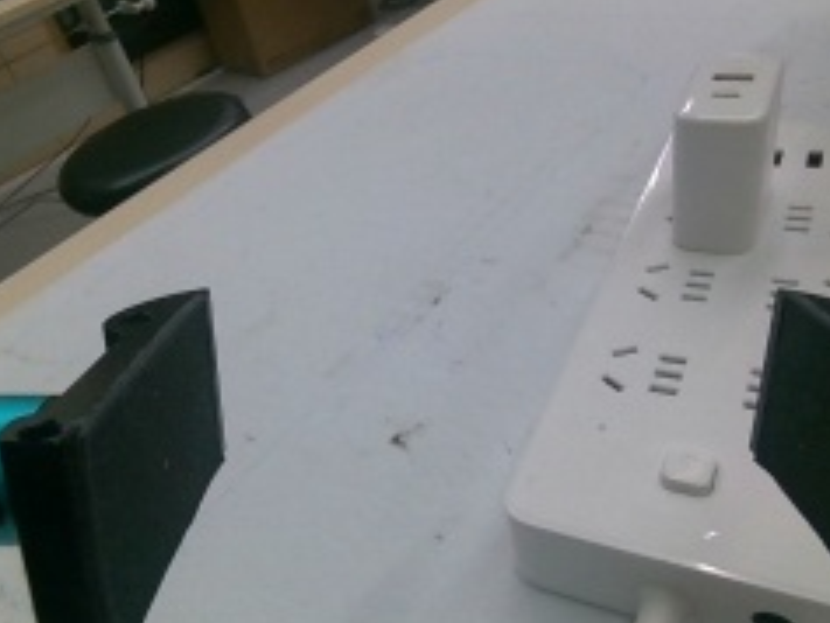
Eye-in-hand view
Query: How long is the small white plug adapter seen at (726, 117) in actual size in centimetres?
Result: Around 6.3cm long.
Query: In the real world, how wide is the small white plug adapter seen at (726, 117) in centimetres?
Result: roughly 2.9cm
Query: Camera distance of the white power strip seen at (649, 505) in centimetres?
Result: 18.7cm or so.
